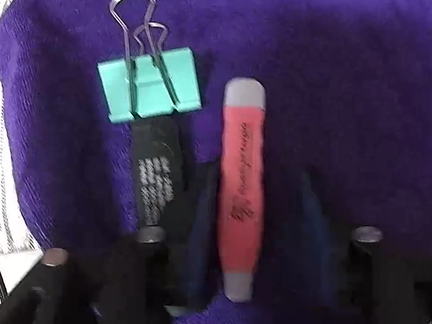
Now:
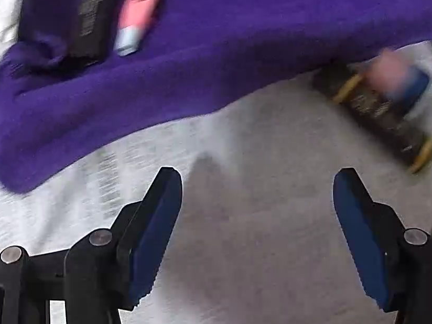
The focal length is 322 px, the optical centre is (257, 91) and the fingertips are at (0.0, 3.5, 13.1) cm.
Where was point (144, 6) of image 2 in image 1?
[251, 231]
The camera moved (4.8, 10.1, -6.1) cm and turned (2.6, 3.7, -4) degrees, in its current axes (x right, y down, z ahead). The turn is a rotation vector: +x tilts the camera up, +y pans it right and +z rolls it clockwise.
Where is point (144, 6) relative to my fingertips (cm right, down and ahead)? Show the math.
Match in image 1: (251, 231)
Lens distortion: large, but it has little effect on this depth
With the camera's turn undone = (251, 231) rotated by (-2.6, -3.7, 4) degrees = (219, 248)
Parallax in y = 248 - 6 = 242 px
Pixels from centre = 248 - 91 = 157 px
Depth = (focal length * move down - pixels from centre * move ahead) / parallax = (322 * 10.1 - 157 * (-6.1)) / 242 = (3252.2 - (-957.7)) / 242 = 4209.9 / 242 = 17.4 cm
Right of the camera: about -6.5 cm
Down from the camera: about -5.0 cm
From the fingertips = (right, down, depth) - fingertips = (-6.5, -5.0, 17.4) - (0.0, 3.5, 13.1) = (-6.5, -8.5, 4.3) cm
Between the fingers? no
